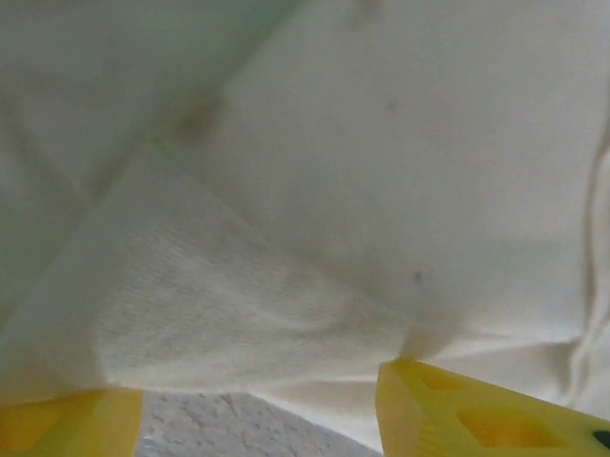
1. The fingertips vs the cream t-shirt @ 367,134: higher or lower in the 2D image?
The fingertips are lower in the 2D image.
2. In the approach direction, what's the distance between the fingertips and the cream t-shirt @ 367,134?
2.0 cm or so.
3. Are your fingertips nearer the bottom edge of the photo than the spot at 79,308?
Yes.
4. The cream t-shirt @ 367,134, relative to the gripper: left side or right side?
Easy: right.
